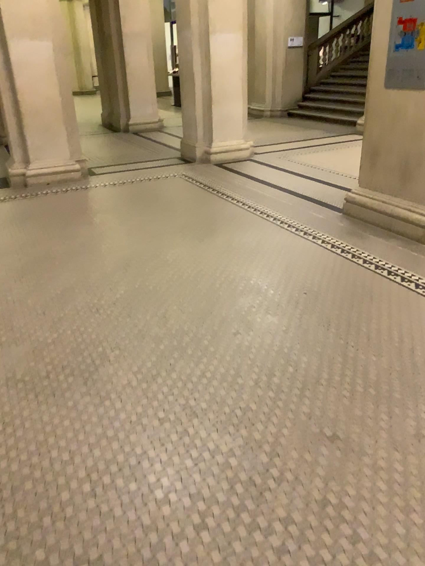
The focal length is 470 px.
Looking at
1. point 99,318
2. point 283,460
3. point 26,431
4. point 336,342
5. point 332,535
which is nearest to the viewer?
point 332,535

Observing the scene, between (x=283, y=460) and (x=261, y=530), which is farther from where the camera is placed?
(x=283, y=460)

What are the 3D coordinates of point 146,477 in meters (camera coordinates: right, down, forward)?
(-0.25, 0.78, 1.82)

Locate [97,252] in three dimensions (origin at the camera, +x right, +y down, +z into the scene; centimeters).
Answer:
(-97, -21, 400)

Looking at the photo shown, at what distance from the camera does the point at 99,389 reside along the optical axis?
2324 millimetres

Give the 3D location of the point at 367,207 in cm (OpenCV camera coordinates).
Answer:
(147, -65, 444)

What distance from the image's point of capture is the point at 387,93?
154 inches

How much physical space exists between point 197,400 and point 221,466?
416mm

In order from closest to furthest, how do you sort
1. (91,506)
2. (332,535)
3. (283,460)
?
(332,535), (91,506), (283,460)

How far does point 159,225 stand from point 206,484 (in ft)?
10.2

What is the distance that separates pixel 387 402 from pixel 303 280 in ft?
4.41

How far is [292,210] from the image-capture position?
4.87 m

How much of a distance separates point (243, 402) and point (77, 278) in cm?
184

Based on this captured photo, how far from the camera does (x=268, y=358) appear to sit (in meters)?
2.52

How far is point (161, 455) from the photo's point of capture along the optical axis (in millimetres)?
1916

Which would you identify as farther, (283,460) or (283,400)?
(283,400)

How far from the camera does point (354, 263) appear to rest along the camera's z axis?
3.66 meters

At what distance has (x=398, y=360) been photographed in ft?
8.06

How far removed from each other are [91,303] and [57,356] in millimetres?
611

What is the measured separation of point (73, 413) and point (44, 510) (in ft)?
1.68

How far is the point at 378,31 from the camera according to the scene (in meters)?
3.85

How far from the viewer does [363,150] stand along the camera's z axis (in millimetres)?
4289

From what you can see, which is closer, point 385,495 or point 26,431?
point 385,495
